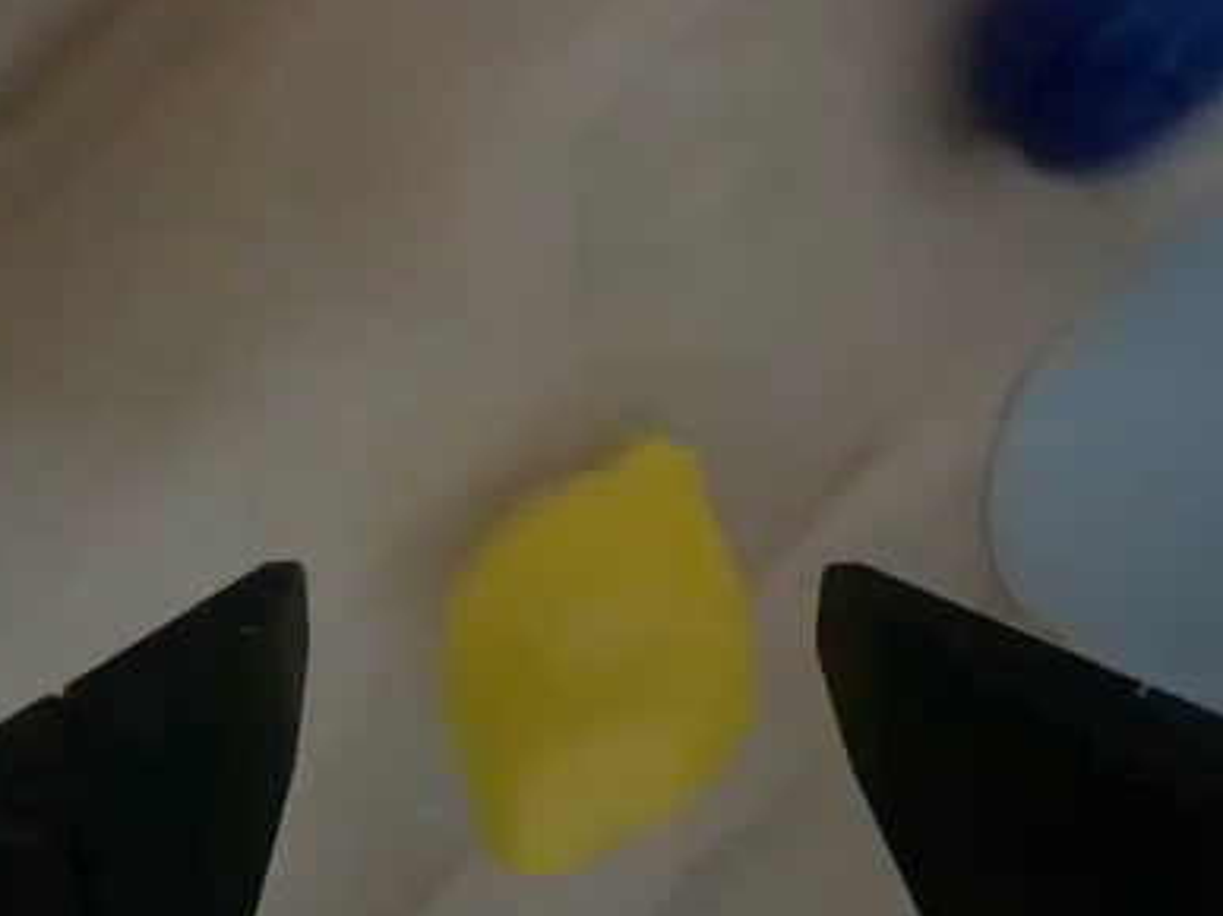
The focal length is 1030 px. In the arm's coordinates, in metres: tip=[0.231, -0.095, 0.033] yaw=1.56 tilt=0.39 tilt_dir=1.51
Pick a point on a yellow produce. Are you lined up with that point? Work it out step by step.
Yellow produce: at (602, 652)
Going straight down, the gripper lands at: (420, 463)
Error right in the image ≈ 0.025 m
Error up in the image ≈ -0.031 m
Image right, in the arm's axes = (cos(yaw), sin(yaw)) = (cos(1.56), sin(1.56)) = (0.011, 1.000)
Image up, in the arm's axes = (-sin(yaw), cos(yaw)) = (-1.000, 0.011)
Move = error right · image right + error up · image up = 0.025 · (0.011, 1.000) + (-0.031) · (-1.000, 0.011) = (0.031, 0.025) m
New position = tip + move = (0.231, -0.095) + (0.031, 0.025) = (0.262, -0.070) m
Length of the move = √(0.031² + 0.025²) = 0.040 m
Lined up (within 0.02 m)? 0.040 ≥ 0.02, so no
